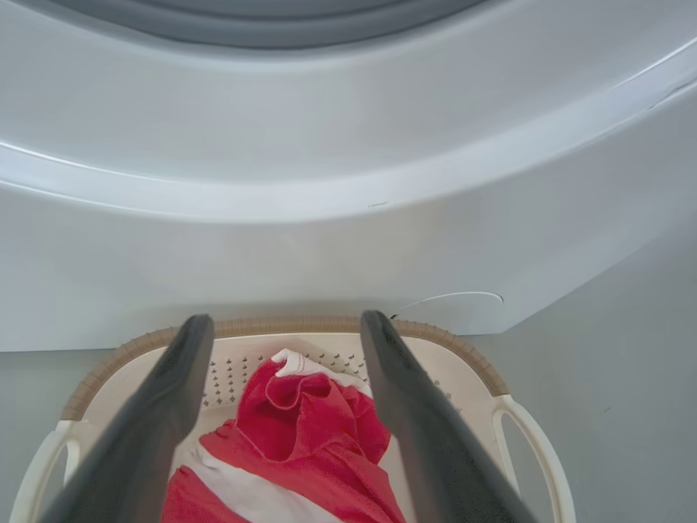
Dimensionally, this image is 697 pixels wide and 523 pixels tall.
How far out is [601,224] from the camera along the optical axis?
0.23m

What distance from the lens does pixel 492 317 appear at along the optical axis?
34.6 cm

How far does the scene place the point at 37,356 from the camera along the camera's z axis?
11.34 inches

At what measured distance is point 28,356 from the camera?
285 millimetres

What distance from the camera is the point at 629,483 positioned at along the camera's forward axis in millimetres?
425

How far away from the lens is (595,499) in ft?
1.32

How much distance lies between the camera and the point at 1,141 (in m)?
0.15

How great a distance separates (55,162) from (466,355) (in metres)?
0.29

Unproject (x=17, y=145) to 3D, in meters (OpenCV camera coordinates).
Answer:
(-0.156, -0.056, 0.157)

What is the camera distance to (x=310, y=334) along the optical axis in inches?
10.01

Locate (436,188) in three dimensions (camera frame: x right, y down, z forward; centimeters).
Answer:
(4.4, -3.7, 19.8)

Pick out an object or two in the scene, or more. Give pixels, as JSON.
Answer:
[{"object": "garment", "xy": [300, 433]}]
